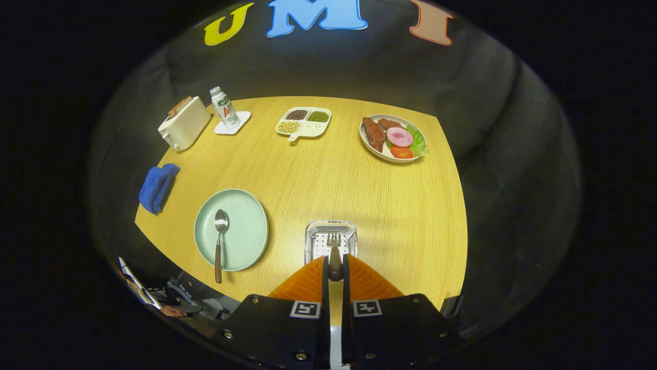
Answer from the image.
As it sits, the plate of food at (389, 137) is 4.0 centimeters tall.
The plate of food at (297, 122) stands 2.1 centimeters high.
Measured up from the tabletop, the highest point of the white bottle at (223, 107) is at 19.5 centimeters.
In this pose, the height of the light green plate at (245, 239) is 2.2 centimeters.
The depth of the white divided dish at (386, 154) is 41.4 centimeters.
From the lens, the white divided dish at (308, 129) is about 45.6 centimeters away.
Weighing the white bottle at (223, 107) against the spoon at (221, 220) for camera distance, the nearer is the spoon.
